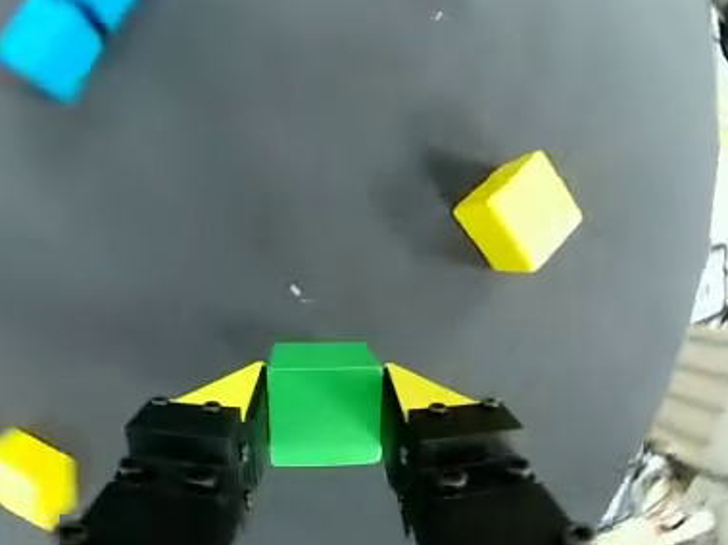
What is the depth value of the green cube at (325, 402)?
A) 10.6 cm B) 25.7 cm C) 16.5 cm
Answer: A)
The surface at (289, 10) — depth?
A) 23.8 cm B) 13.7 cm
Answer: B)
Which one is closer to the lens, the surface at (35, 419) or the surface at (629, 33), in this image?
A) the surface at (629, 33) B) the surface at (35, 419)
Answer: B)
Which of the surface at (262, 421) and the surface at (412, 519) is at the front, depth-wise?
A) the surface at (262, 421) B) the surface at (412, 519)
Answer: B)
